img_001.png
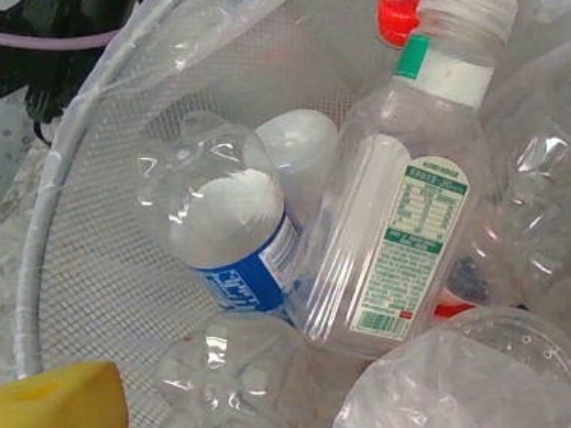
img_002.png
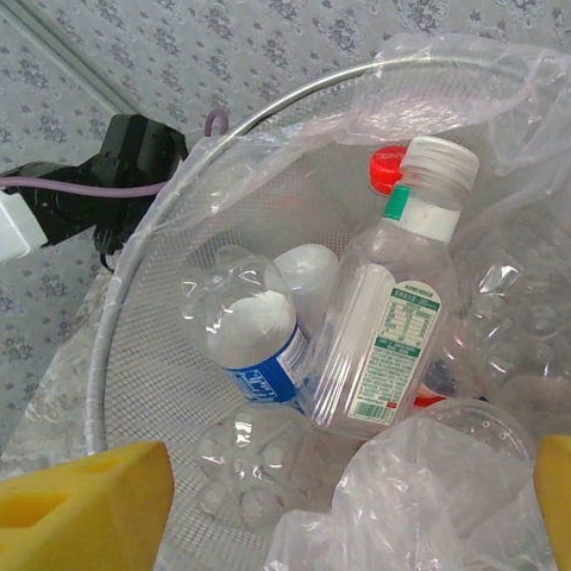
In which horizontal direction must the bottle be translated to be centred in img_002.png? left
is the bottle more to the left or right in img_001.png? right
